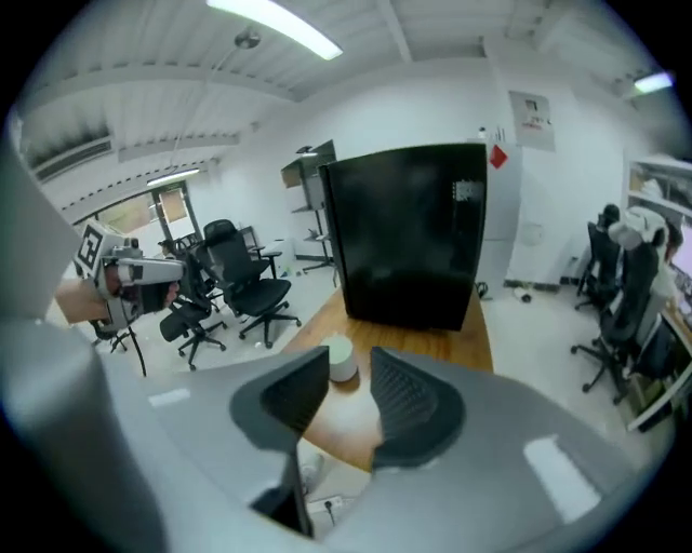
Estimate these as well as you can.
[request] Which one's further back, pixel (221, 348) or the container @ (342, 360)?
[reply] Pixel (221, 348)
